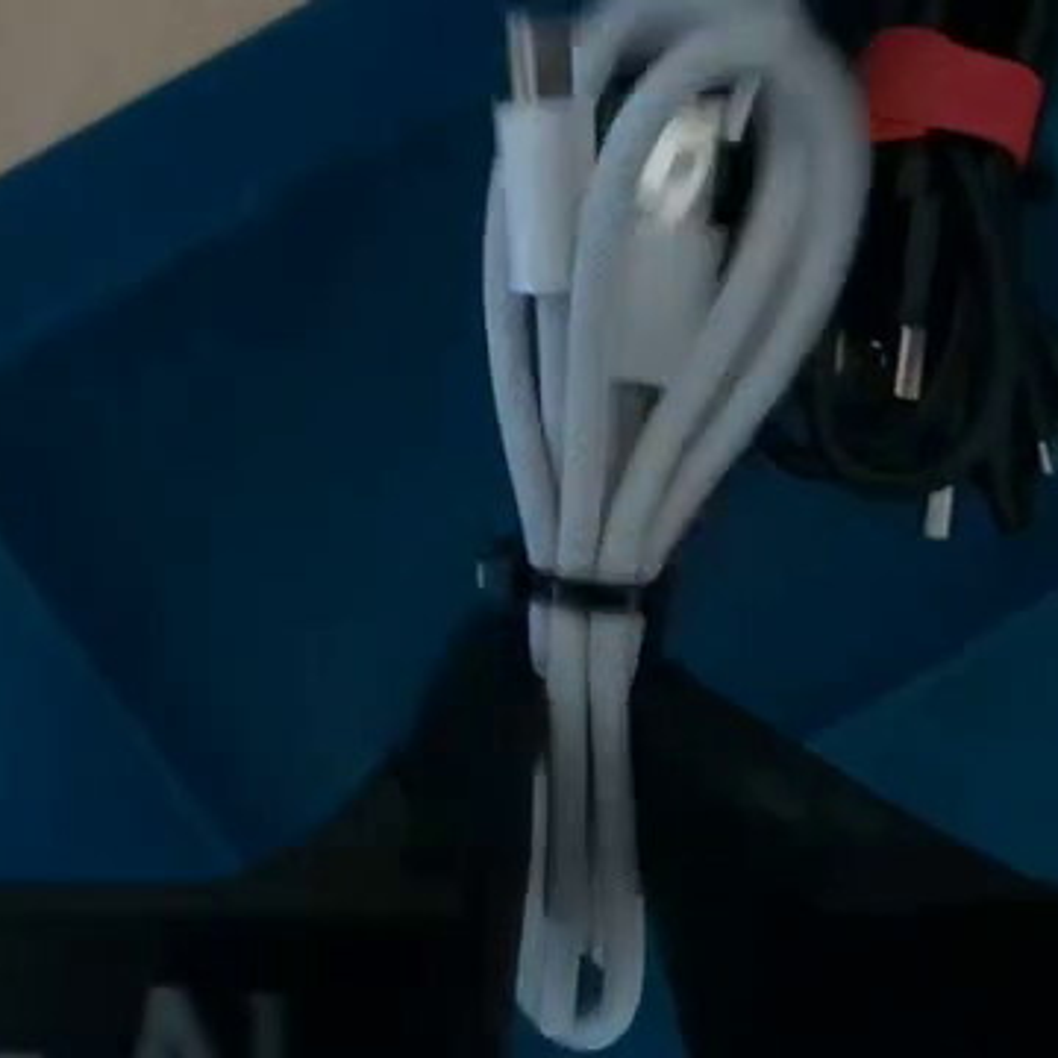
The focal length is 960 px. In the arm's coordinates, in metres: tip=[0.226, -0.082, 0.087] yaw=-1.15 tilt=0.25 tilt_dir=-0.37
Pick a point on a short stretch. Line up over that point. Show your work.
Short stretch: at (577, 747)
Where the gripper would land: (466, 551)
Error right in the picture ≈ -0.004 m
Error up in the picture ≈ 0.000 m
Picture right, in the arm's axes = (cos(yaw), sin(yaw)) = (cos(-1.15), sin(-1.15)) = (0.408, -0.913)
Picture up, in the arm's axes = (-sin(yaw), cos(yaw)) = (0.913, 0.408)
Move = error right * picture right + error up * picture up = -0.004 * (0.408, -0.913) + 0.000 * (0.913, 0.408) = (-0.002, 0.004) m
Goal = tip + move = (0.226, -0.082) + (-0.002, 0.004) = (0.224, -0.078) m
Length of the move = sqrt((-0.002)^2 + 0.004^2) = 0.004 m
Lined up to begin with (within 0.02 m)? 0.004 < 0.02, so yes
